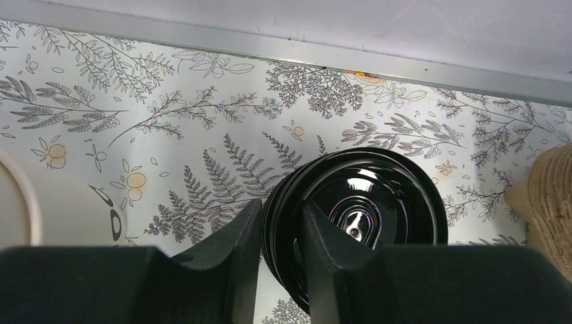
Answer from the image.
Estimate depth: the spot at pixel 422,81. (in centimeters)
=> 26.0 cm
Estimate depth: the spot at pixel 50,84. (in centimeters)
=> 21.0 cm
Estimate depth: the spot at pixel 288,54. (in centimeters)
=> 24.7 cm
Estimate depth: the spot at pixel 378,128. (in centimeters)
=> 24.1 cm
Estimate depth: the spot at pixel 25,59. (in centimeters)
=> 21.1 cm
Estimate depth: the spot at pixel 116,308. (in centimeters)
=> 3.0 cm
